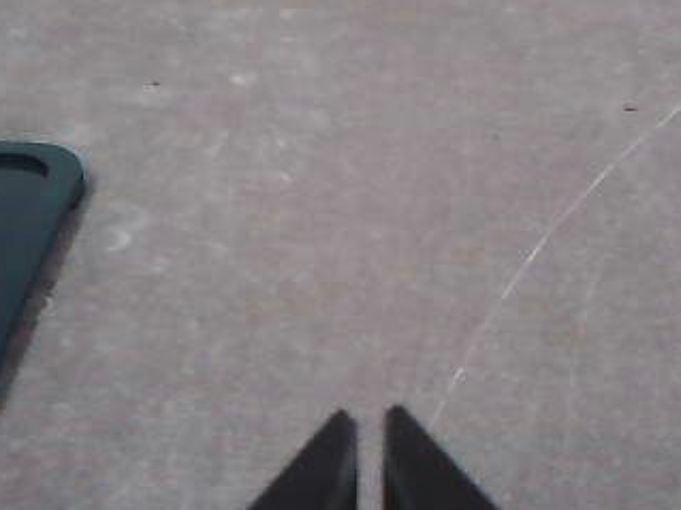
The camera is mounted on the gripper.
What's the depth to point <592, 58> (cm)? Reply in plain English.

The range from the camera to point <592, 58> is 50.0 cm.

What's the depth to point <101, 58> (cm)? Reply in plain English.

The range from the camera to point <101, 58> is 46.8 cm.

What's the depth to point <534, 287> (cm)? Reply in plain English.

The range from the camera to point <534, 287> is 33.9 cm.

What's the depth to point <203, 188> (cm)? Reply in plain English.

The range from the camera to point <203, 188> is 37.9 cm.

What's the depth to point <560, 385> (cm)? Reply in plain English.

The range from the camera to point <560, 385> is 29.9 cm.

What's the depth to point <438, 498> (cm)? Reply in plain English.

The range from the camera to point <438, 498> is 9.7 cm.

